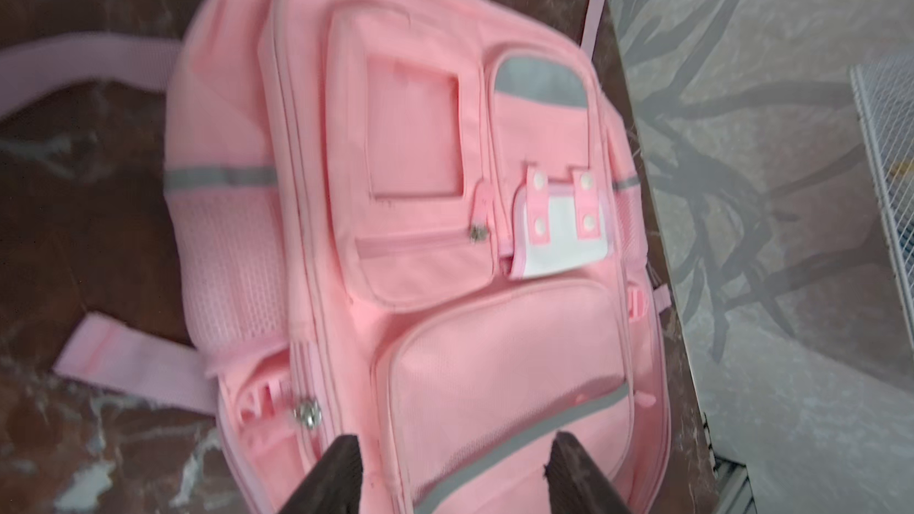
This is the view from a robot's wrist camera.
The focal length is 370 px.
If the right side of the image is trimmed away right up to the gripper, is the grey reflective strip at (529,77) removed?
yes
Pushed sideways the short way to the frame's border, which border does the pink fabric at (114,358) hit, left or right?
left
